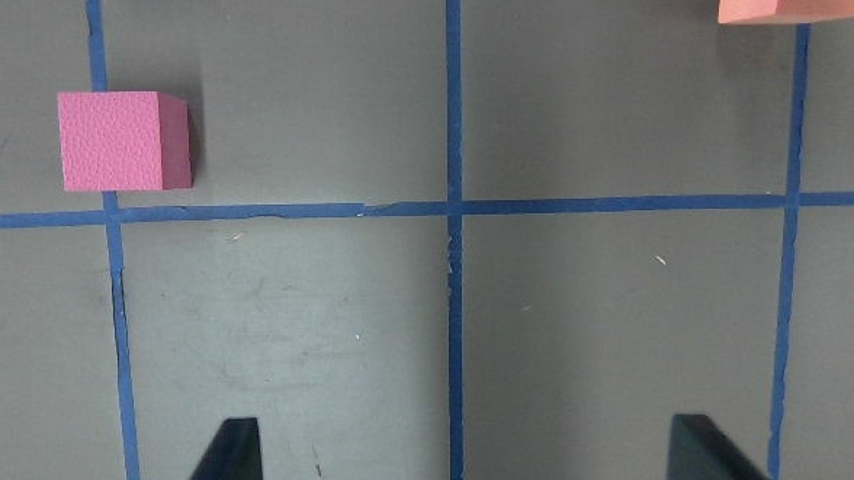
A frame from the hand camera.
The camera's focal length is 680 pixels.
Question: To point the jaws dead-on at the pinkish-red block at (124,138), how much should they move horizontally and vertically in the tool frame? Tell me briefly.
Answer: Move the gripper 19.3 cm left and 6.0 cm up.

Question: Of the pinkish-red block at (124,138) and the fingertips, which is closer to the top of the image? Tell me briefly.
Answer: The pinkish-red block at (124,138) is nearer the top of the image than the fingertips.

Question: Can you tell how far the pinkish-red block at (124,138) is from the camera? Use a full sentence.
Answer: The pinkish-red block at (124,138) appears at a camera distance of 40.9 cm.

